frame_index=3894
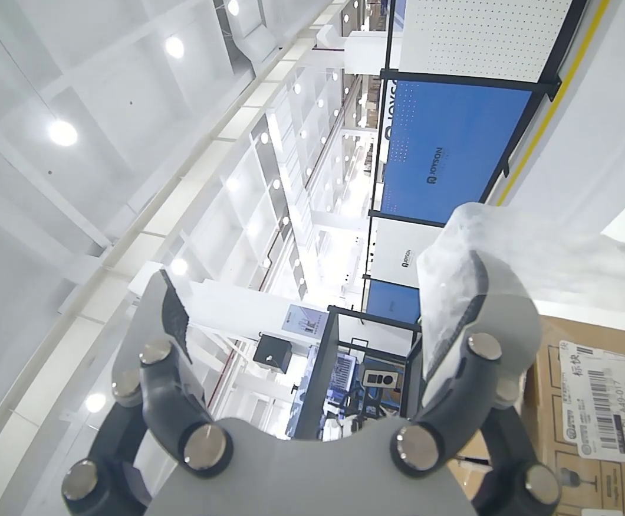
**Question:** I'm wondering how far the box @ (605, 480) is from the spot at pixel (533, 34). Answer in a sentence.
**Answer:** As the crow flies, the spot at pixel (533, 34) to the box @ (605, 480) is 83 inches.

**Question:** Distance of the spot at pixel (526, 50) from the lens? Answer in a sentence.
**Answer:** From the lens, the spot at pixel (526, 50) is about 56 inches away.

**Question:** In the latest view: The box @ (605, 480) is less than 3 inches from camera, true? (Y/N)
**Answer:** N

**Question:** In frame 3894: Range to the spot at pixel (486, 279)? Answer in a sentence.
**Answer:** Seen from the camera, the spot at pixel (486, 279) lies at a depth of 3 inches.

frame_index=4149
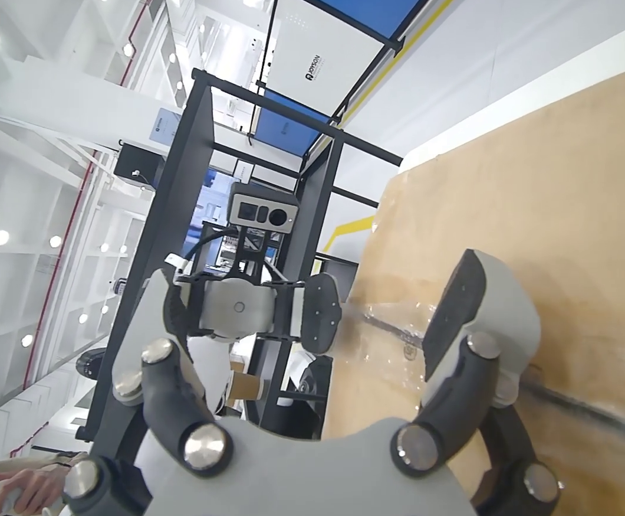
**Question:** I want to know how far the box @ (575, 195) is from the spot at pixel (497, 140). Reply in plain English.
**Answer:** Straight-line distance, the box @ (575, 195) to the spot at pixel (497, 140): 2 inches.

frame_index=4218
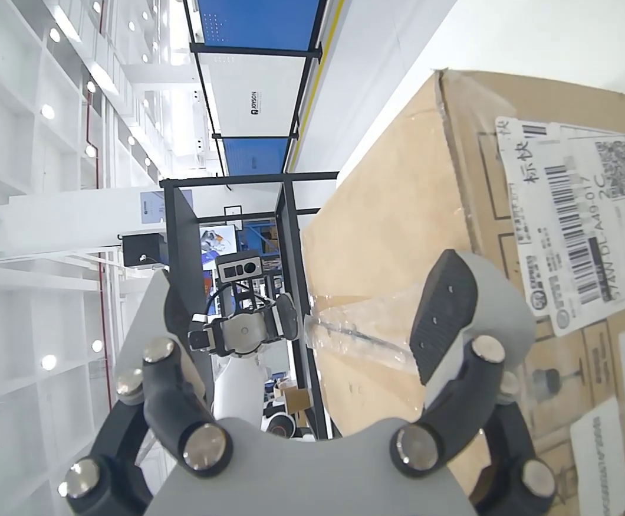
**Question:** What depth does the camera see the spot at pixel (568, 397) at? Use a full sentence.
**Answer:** The distance between the camera and the spot at pixel (568, 397) comes out to 4 inches.

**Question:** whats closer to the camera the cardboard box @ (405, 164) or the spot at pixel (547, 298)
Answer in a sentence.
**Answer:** In this photo, of the cardboard box @ (405, 164) and the spot at pixel (547, 298), the one closer to the camera is the spot at pixel (547, 298).

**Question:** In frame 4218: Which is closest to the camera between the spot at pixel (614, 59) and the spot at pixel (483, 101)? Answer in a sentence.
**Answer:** Of the two, the spot at pixel (614, 59) and the spot at pixel (483, 101), the one nearest the camera is the spot at pixel (483, 101).

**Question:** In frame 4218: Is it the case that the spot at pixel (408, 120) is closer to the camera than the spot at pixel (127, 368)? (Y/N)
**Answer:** N

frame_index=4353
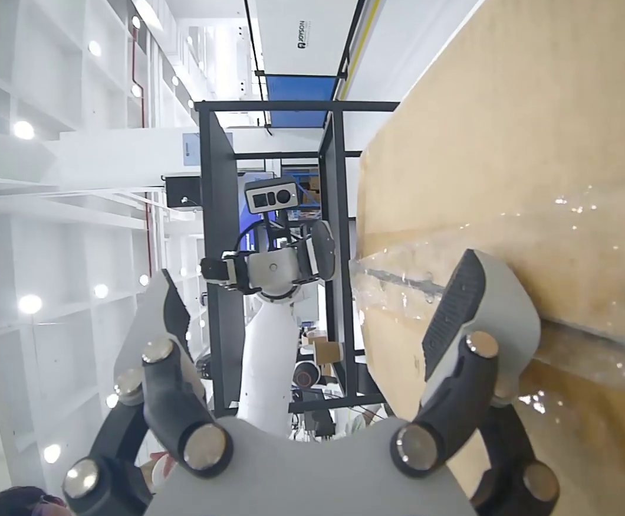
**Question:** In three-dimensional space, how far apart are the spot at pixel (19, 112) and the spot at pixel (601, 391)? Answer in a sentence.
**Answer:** The segment joining the spot at pixel (19, 112) and the spot at pixel (601, 391) has a length of 180 inches.

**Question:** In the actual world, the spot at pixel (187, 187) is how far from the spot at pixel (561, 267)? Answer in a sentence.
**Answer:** The actual distance between the spot at pixel (187, 187) and the spot at pixel (561, 267) is close to 160 inches.

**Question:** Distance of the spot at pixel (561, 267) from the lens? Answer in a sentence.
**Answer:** Looking through the camera, the spot at pixel (561, 267) is about 3 inches away.

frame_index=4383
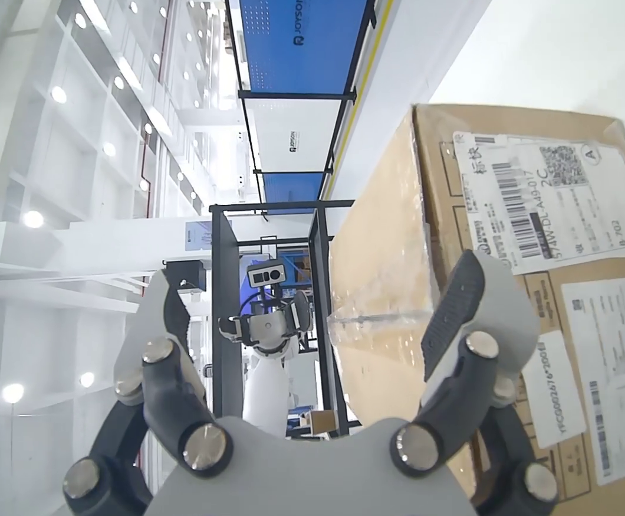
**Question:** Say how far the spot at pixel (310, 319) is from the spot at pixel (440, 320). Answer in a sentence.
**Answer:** Taking depth into account, the spot at pixel (310, 319) and the spot at pixel (440, 320) are 13 inches apart.

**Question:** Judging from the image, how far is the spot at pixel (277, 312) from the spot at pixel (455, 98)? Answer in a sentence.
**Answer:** The real-world distance between the spot at pixel (277, 312) and the spot at pixel (455, 98) is approximately 16 inches.

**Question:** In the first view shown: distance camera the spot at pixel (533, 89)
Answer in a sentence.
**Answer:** The camera is separated from the spot at pixel (533, 89) by 61 inches.

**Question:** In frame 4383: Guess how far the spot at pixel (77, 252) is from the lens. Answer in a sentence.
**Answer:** The photo places the spot at pixel (77, 252) at a depth of 142 inches.

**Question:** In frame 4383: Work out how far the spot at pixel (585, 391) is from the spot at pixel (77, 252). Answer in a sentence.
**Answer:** The vector from the spot at pixel (585, 391) to the spot at pixel (77, 252) has a length of 184 inches.

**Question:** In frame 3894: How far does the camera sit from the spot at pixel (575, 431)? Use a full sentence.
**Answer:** The distance between the camera and the spot at pixel (575, 431) comes out to 7 inches.

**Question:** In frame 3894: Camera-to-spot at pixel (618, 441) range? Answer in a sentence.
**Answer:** The spot at pixel (618, 441) appears at a camera distance of 7 inches.

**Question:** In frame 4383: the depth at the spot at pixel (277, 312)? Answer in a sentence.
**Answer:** The spot at pixel (277, 312) appears at a camera distance of 18 inches.

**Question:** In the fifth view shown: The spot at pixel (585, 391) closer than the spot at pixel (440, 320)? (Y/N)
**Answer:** N

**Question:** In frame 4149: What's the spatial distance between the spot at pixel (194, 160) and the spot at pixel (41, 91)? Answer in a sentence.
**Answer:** The spot at pixel (194, 160) and the spot at pixel (41, 91) sit about 147 inches from each other.

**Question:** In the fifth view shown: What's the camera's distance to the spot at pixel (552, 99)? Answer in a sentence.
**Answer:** Seen from the camera, the spot at pixel (552, 99) lies at a depth of 9 inches.

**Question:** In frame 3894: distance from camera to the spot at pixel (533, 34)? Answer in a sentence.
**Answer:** The estimated depth of the spot at pixel (533, 34) from the camera is 54 inches.

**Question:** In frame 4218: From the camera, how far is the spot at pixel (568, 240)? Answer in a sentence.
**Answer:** Looking through the camera, the spot at pixel (568, 240) is about 4 inches away.

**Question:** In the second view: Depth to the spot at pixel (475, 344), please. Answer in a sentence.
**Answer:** The spot at pixel (475, 344) appears at a camera distance of 3 inches.

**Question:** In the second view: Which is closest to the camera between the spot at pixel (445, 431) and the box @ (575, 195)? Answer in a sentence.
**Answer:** Weighing the spot at pixel (445, 431) against the box @ (575, 195) for camera distance, the nearer is the spot at pixel (445, 431).

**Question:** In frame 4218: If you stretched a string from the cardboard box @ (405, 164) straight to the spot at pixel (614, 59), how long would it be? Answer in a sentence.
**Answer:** The spot at pixel (614, 59) lies at a distance from the cardboard box @ (405, 164) of about 7 inches.

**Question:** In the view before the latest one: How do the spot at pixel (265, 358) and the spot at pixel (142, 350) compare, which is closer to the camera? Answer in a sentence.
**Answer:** In the depth comparison of the spot at pixel (265, 358) and the spot at pixel (142, 350), the closer one is the spot at pixel (142, 350).

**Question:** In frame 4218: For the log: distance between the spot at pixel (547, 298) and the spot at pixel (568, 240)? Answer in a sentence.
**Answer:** In the real scene, the spot at pixel (547, 298) and the spot at pixel (568, 240) are separated by 1 inch, point to point.

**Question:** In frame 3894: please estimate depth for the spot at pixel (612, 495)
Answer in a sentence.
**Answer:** Looking through the camera, the spot at pixel (612, 495) is about 6 inches away.

